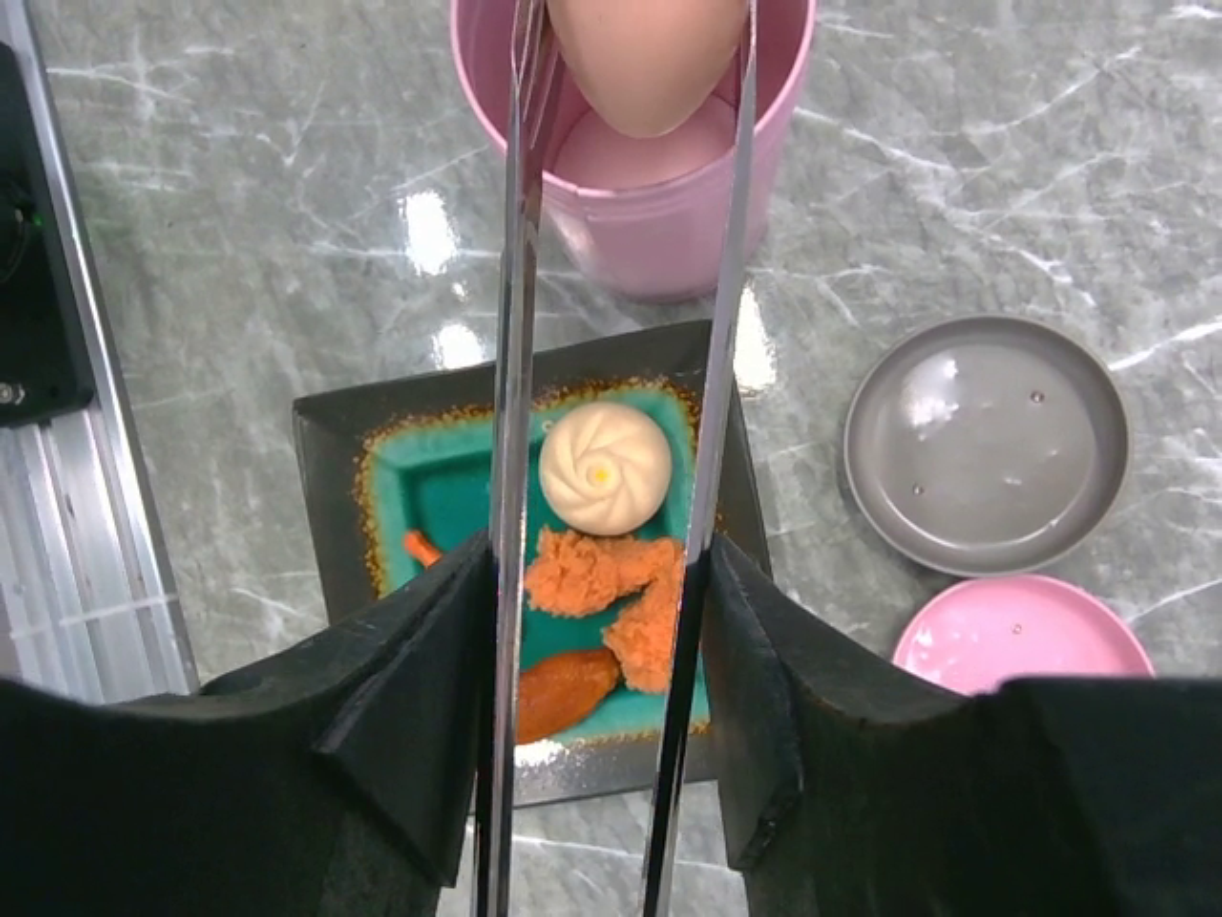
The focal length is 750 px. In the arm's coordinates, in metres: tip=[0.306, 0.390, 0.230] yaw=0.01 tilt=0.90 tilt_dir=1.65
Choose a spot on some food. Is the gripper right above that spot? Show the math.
Food: at (562, 688)
Spot straight below the gripper: (655, 504)
Error right in the picture: about -0.044 m
Error up in the picture: about -0.086 m
Picture right, in the arm's axes = (cos(yaw), sin(yaw)) = (cos(0.01), sin(0.01)) = (1.000, 0.010)
Picture up, in the arm's axes = (-sin(yaw), cos(yaw)) = (-0.010, 1.000)
Move = error right * picture right + error up * picture up = -0.044 * (1.000, 0.010) + (-0.086) * (-0.010, 1.000) = (-0.043, -0.086) m
Target = tip + move = (0.306, 0.390) + (-0.043, -0.086) = (0.263, 0.304) m
Distance to move = sqrt((-0.043)^2 + (-0.086)^2) = 0.096 m
Lined up (within 0.02 m)? 0.096 >= 0.02, so no
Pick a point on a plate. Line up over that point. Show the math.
Plate: at (986, 430)
Spot straight below the gripper: (655, 504)
Error right in the picture: about 0.147 m
Error up in the picture: about 0.032 m
Picture right, in the arm's axes = (cos(yaw), sin(yaw)) = (cos(0.01), sin(0.01)) = (1.000, 0.010)
Picture up, in the arm's axes = (-sin(yaw), cos(yaw)) = (-0.010, 1.000)
Move = error right * picture right + error up * picture up = 0.147 * (1.000, 0.010) + 0.032 * (-0.010, 1.000) = (0.147, 0.033) m
Target = tip + move = (0.306, 0.390) + (0.147, 0.033) = (0.453, 0.423) m
Distance to move = sqrt(0.147^2 + 0.033^2) = 0.151 m
Lined up before moving (within 0.02 m)? 0.151 >= 0.02, so no
